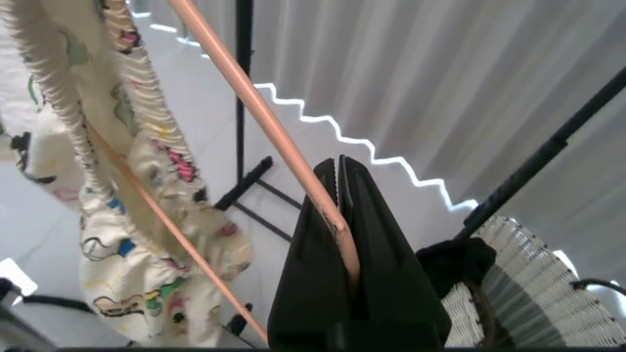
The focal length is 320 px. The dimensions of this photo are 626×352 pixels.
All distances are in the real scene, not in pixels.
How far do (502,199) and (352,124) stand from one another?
0.915m

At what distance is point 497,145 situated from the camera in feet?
3.861

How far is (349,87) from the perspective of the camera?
1.435 meters

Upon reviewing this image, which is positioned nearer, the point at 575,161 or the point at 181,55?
the point at 575,161

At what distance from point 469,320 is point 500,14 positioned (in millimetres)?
907

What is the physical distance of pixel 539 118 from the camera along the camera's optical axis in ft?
3.456

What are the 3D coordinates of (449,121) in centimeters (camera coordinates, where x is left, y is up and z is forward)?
(-55.8, 21.4, 124.3)

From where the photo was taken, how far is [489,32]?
3.316 feet

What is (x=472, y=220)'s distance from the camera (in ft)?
2.452

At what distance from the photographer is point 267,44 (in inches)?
59.98

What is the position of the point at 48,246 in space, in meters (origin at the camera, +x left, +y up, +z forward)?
(0.820, -0.225, 0.983)

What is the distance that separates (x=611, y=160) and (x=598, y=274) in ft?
1.764

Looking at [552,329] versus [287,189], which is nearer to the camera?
[552,329]

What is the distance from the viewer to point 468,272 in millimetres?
641

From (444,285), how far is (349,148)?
0.931 metres

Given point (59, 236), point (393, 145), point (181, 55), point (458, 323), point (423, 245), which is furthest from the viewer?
point (181, 55)

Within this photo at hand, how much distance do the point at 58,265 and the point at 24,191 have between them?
0.345 meters

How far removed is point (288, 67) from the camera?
1.523 metres

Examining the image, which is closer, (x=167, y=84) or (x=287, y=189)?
(x=287, y=189)

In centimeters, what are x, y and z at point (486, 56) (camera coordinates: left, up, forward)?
(-60.0, 40.3, 105.0)

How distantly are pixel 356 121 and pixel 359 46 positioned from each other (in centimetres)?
34.3

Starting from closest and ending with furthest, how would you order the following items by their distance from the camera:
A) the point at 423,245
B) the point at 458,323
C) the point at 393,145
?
the point at 458,323, the point at 423,245, the point at 393,145

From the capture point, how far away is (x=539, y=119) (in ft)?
3.456
